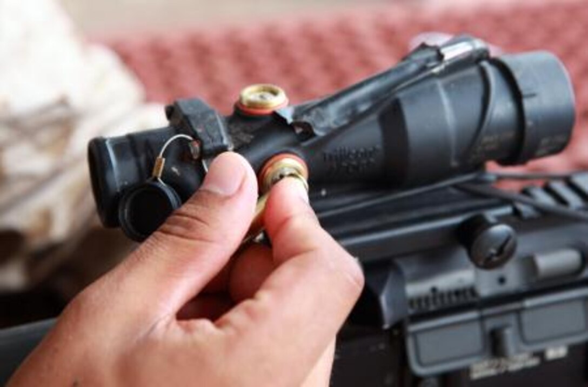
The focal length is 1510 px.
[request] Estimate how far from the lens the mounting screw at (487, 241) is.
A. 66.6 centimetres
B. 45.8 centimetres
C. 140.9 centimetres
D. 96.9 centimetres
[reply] B. 45.8 centimetres
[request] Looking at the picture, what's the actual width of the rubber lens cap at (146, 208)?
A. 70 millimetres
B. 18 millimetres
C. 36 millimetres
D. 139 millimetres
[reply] B. 18 millimetres
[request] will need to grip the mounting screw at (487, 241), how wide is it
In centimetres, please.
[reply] 1.8 centimetres
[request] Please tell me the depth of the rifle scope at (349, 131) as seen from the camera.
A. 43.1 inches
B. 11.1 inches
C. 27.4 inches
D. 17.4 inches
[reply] D. 17.4 inches
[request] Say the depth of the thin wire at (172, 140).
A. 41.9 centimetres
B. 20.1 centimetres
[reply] A. 41.9 centimetres
